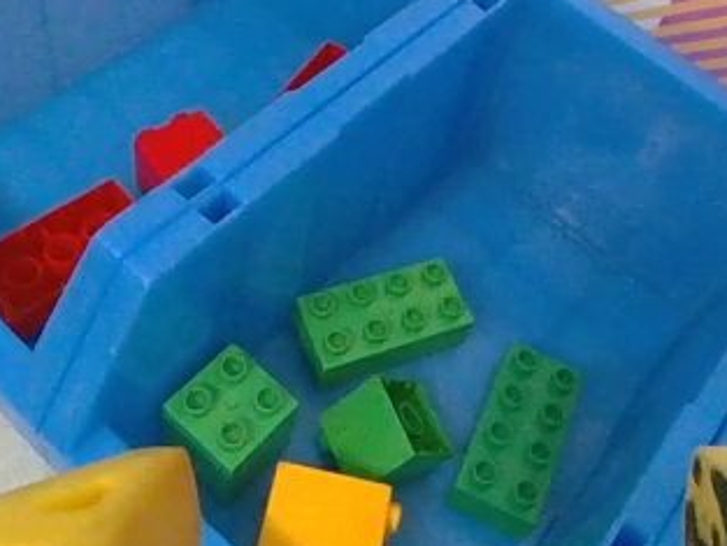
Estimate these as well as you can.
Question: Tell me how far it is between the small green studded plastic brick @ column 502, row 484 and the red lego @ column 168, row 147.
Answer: 18.0 centimetres

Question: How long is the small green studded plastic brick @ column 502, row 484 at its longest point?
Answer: 6.5 centimetres

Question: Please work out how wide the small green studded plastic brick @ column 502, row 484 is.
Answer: 3.1 centimetres

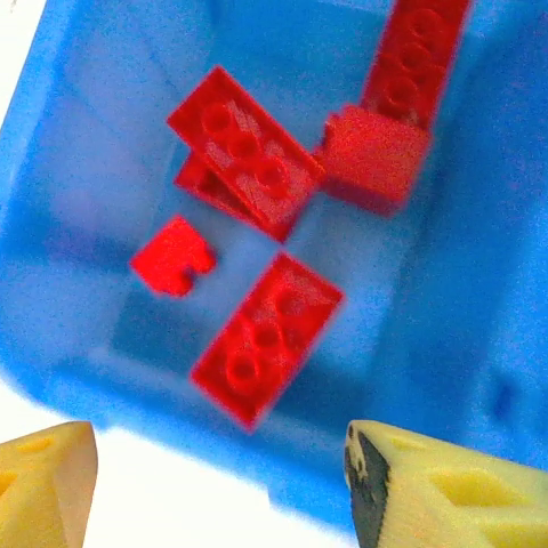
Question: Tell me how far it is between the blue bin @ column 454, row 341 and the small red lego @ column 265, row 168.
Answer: 9.5 centimetres

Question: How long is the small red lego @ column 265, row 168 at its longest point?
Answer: 6.5 centimetres

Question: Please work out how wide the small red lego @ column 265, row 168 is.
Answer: 3.1 centimetres

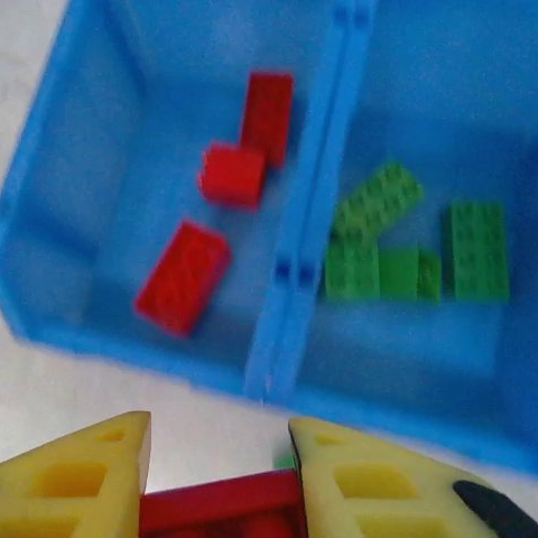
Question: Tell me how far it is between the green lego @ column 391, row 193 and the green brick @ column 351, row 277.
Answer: 7.1 centimetres

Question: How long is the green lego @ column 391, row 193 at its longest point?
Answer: 6.4 centimetres

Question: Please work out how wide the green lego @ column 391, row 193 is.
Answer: 3.2 centimetres

